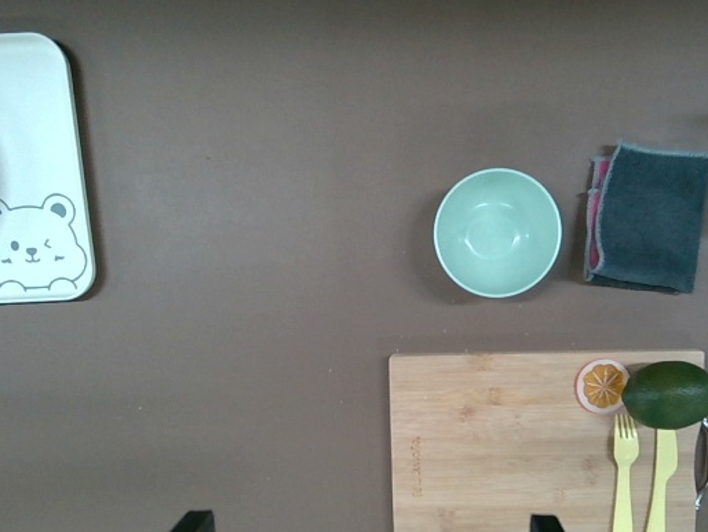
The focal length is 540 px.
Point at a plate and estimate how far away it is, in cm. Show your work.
Position in the image: (30, 251)
Edge pixels: (31, 33), (31, 301)
Apparent size = 301 - 33 = 268 px
Real size: about 27.3 cm
Depth = focal length * real size / apparent size = 540 * 27.3 / 268 = 55.0 cm
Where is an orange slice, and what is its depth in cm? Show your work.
Position in the image: (599, 382)
Edge pixels: (594, 412), (607, 359)
Apparent size = sqrt((607 - 594)^2 + (412 - 359)^2) = 55 px
Real size: about 5.8 cm
Depth = focal length * real size / apparent size = 540 * 5.8 / 55 = 56.9 cm
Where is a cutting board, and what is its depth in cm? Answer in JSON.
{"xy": [496, 444], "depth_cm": 57.1}
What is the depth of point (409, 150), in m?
0.549
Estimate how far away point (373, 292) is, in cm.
56.8
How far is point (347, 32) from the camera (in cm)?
53.7
